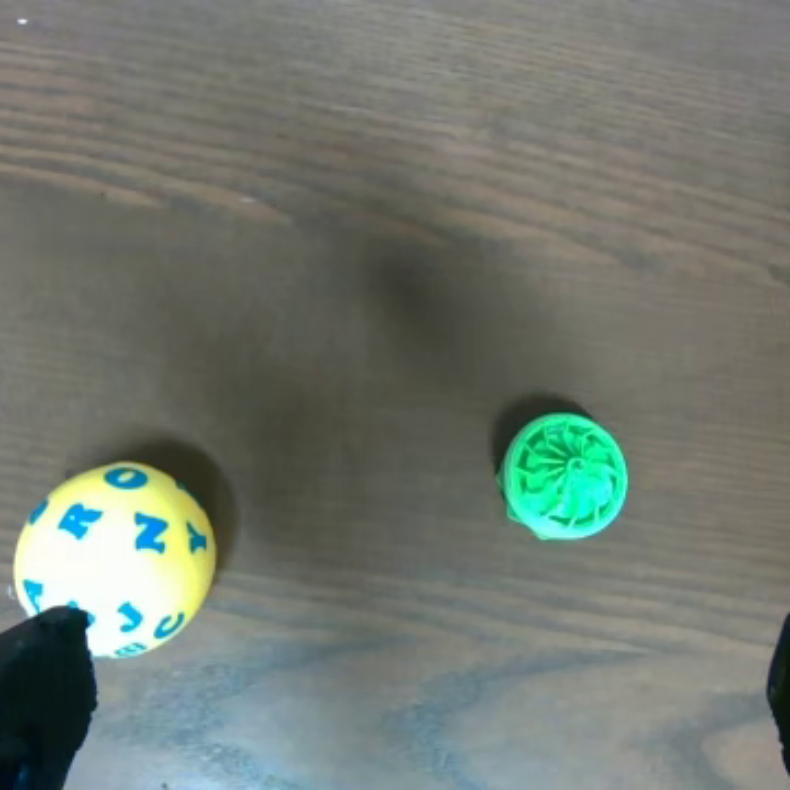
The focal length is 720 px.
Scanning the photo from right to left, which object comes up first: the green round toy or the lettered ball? the green round toy
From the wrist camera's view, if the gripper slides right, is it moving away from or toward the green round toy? toward
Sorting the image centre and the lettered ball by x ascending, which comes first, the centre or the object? the object
